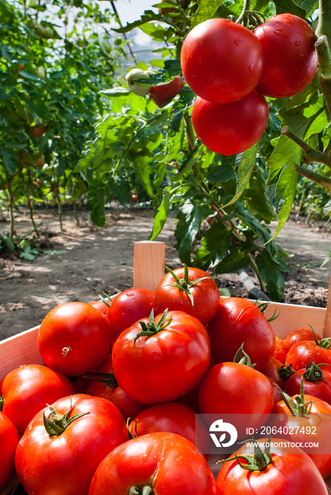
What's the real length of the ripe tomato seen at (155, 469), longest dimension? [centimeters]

Maybe 8.0 centimetres.

